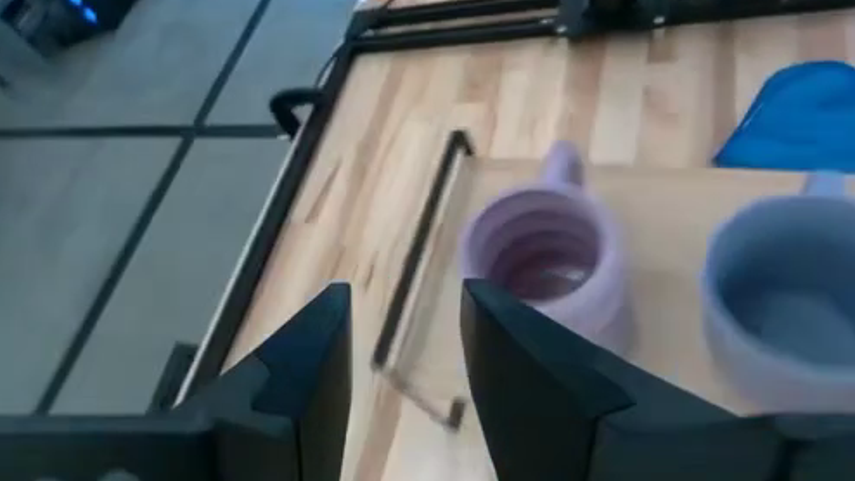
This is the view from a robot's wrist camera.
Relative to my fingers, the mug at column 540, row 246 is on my right.
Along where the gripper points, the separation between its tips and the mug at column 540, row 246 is 0.245 m.
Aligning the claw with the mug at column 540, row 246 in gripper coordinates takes 0.114 m to the right and 0.096 m down.
